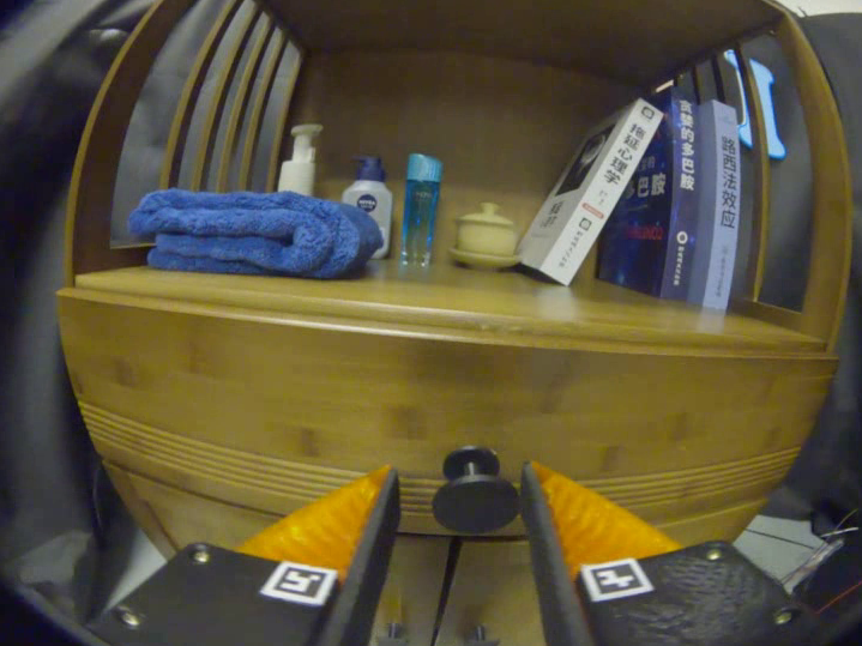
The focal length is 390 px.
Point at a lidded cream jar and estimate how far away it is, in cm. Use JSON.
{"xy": [486, 234], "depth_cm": 41.2}
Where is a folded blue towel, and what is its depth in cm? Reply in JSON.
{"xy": [253, 231], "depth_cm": 21.6}
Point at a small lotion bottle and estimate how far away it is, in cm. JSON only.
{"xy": [369, 198], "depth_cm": 43.2}
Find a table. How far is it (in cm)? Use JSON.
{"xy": [468, 308], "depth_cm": 18.2}
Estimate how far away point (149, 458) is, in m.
0.171
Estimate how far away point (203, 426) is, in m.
0.170
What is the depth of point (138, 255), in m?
0.224
